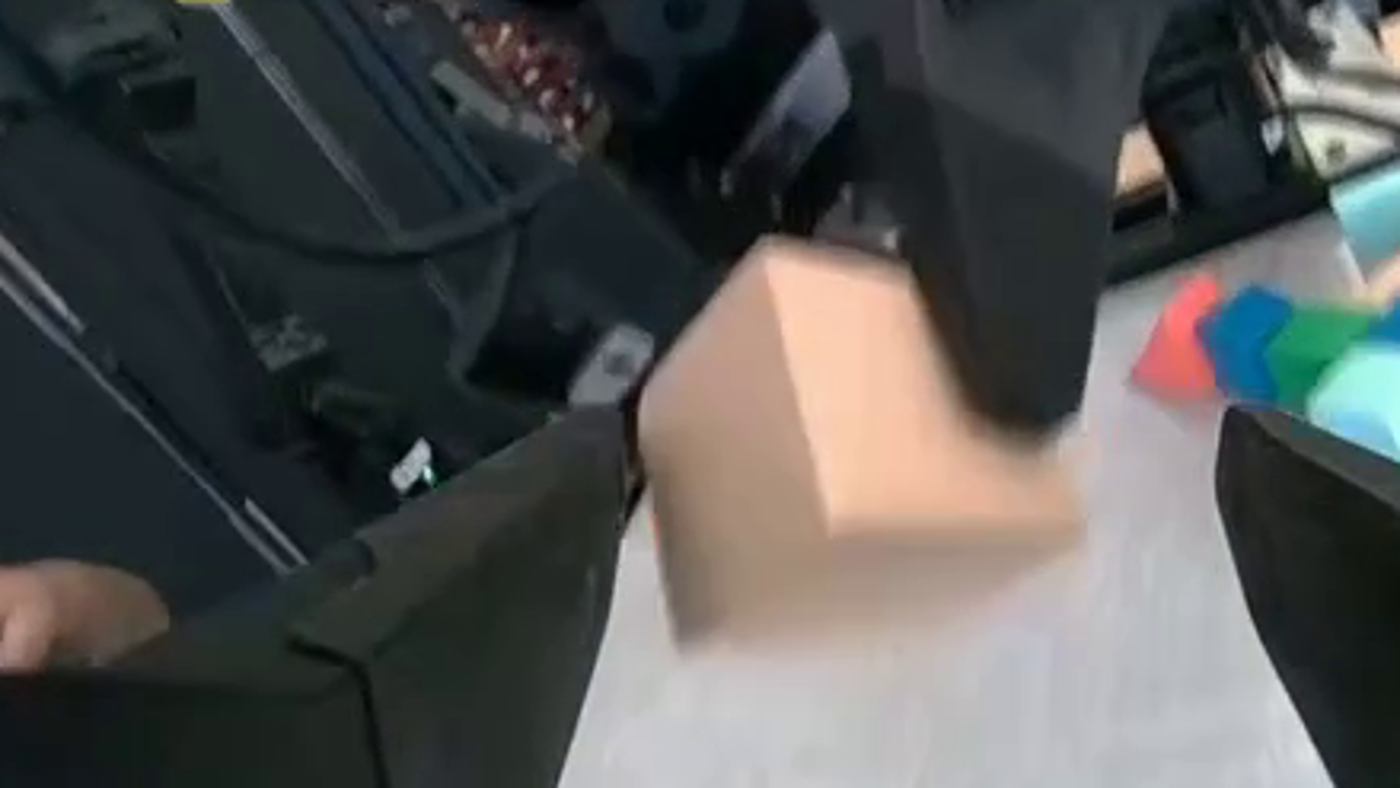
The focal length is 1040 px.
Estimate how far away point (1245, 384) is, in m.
0.376
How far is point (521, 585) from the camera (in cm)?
7.4
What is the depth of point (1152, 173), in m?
0.508
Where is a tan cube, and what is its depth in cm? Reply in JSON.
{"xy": [856, 508], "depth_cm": 9.2}
